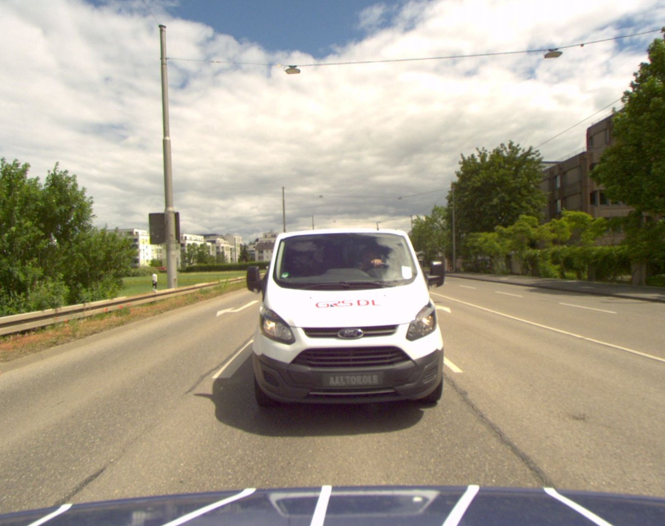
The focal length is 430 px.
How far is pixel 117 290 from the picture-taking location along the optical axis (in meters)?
12.1

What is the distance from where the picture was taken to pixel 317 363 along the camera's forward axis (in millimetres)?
3756

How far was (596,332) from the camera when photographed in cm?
970

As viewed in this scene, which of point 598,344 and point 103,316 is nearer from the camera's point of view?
point 598,344

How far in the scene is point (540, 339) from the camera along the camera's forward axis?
8.72 metres

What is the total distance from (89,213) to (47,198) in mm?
1245

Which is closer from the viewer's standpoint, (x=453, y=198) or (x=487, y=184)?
(x=487, y=184)

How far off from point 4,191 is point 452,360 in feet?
28.4

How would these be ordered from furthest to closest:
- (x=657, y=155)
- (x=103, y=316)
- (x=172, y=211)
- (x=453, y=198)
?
(x=453, y=198) > (x=657, y=155) > (x=172, y=211) > (x=103, y=316)

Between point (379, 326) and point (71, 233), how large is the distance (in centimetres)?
842

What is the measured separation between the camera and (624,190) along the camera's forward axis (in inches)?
800

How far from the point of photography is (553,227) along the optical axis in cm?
3011

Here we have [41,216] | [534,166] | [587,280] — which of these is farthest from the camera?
[534,166]

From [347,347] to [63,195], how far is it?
799 cm

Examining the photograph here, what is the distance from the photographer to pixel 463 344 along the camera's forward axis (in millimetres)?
8473

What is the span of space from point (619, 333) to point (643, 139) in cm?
1537

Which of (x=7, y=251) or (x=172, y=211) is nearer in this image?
(x=7, y=251)

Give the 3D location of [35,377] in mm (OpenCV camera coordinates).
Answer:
(-4601, 1761, 6631)

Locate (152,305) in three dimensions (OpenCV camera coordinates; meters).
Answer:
(-5.69, 1.33, 13.60)

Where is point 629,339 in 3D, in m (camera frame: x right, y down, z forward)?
(5.98, 1.54, 8.78)

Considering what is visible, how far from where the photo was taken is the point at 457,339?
29.6 feet

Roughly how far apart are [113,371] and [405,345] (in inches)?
200

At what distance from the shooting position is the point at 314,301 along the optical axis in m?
4.35
